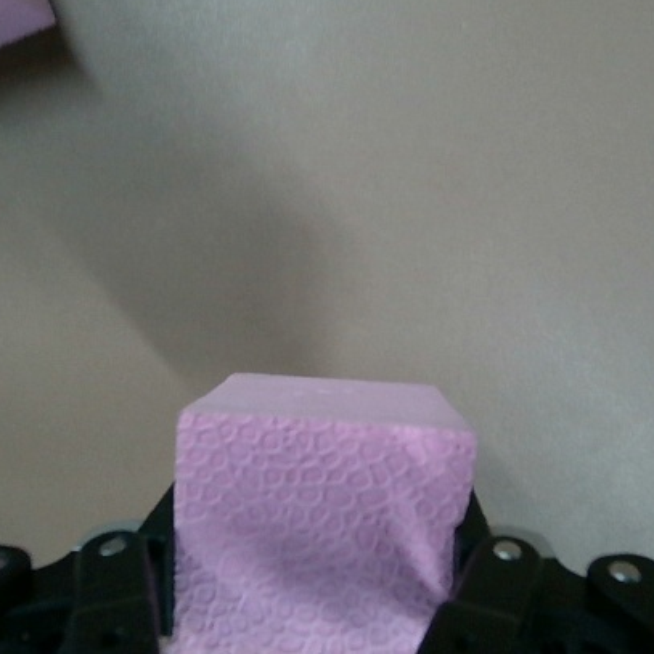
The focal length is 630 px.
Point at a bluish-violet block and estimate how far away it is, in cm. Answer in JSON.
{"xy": [322, 492], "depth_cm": 11.7}
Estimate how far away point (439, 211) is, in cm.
26.9
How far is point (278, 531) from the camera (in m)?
0.12
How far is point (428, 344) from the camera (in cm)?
27.5
